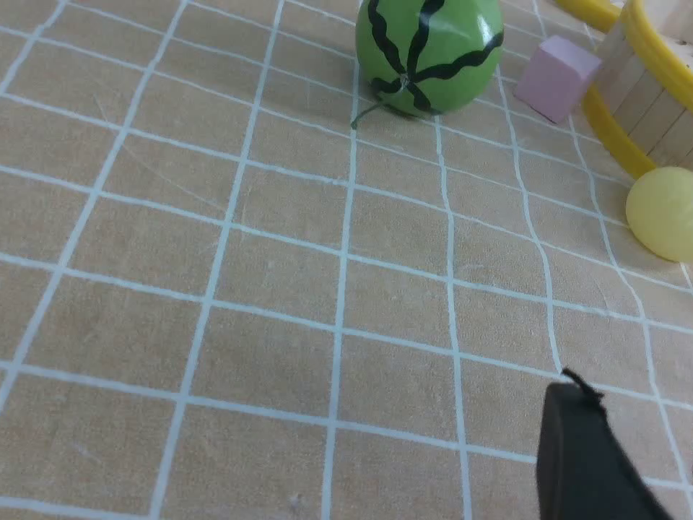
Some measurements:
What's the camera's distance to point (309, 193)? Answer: 289 millimetres
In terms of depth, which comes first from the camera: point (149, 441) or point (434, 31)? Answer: Point (149, 441)
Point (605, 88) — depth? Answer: 420 millimetres
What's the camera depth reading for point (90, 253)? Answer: 232 millimetres
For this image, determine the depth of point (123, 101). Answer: 289 millimetres
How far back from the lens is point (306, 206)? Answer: 284 millimetres
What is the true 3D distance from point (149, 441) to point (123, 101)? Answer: 158 millimetres
